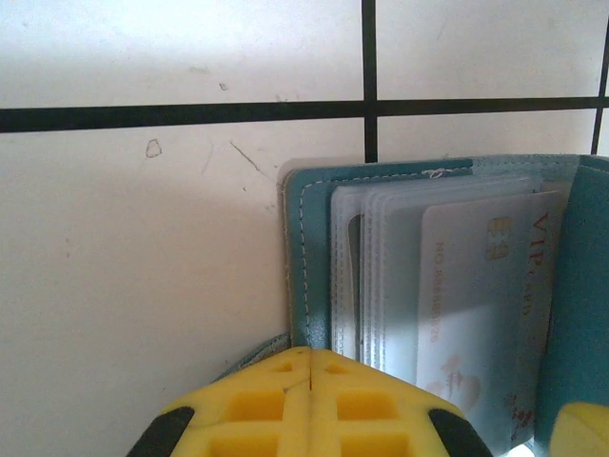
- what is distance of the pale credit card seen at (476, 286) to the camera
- Roughly 4.0 in from the viewpoint.
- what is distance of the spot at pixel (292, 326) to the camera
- Roughly 3.7 in from the viewpoint.
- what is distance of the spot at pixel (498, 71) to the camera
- Roughly 4.3 in from the viewpoint.
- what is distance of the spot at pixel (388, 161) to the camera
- Roughly 3.9 in from the viewpoint.
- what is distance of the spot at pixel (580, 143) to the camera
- Roughly 5.2 in from the viewpoint.
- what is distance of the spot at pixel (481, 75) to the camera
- Roughly 4.2 in from the viewpoint.
